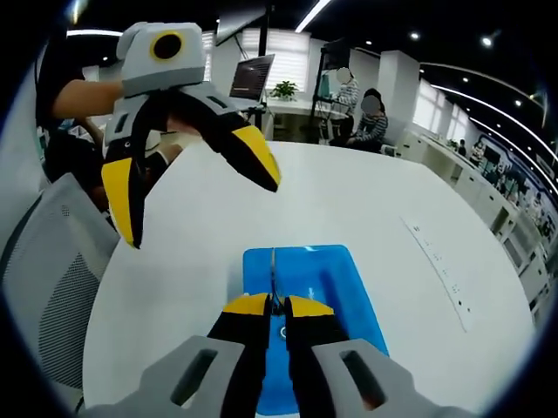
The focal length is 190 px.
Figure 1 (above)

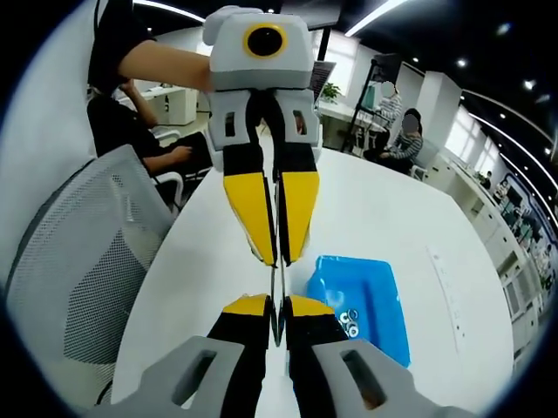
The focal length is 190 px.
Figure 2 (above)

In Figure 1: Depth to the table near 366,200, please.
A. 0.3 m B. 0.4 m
B
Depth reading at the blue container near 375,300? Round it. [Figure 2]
0.2 m
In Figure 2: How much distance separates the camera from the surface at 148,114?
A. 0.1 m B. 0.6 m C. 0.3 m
B
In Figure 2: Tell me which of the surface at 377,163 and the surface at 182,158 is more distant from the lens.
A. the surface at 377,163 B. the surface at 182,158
A
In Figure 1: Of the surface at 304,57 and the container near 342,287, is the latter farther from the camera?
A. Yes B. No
B
